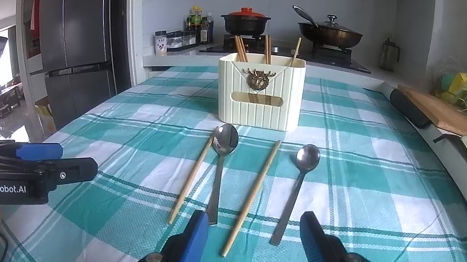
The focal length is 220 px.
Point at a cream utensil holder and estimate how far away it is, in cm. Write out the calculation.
Position in the image: (273, 106)
Endpoints: (218, 85), (301, 96)
Span in pixels = √((301 − 218)² + (96 − 85)²) = 84 px
Physical span ≈ 15.7 cm
Distance = focal length × physical span ÷ span in pixels = 220 × 15.7 ÷ 84 = 41.1 cm
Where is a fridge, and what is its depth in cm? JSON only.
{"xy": [83, 23], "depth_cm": 75.9}
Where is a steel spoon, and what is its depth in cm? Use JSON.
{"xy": [308, 155], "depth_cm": 33.0}
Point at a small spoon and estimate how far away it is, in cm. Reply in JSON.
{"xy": [225, 142], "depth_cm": 35.8}
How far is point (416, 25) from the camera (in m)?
0.743
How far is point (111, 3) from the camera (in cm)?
68.0
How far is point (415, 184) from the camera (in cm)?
30.2
